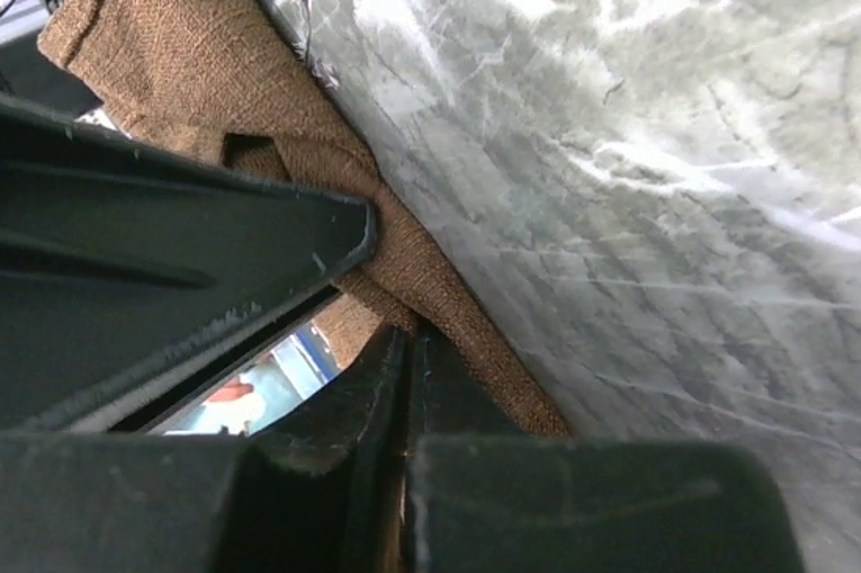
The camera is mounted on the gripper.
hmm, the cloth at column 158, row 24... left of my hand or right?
Left
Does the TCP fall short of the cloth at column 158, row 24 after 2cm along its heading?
Yes
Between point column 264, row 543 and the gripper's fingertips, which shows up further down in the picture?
Point column 264, row 543
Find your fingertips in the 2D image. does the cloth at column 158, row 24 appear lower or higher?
Higher
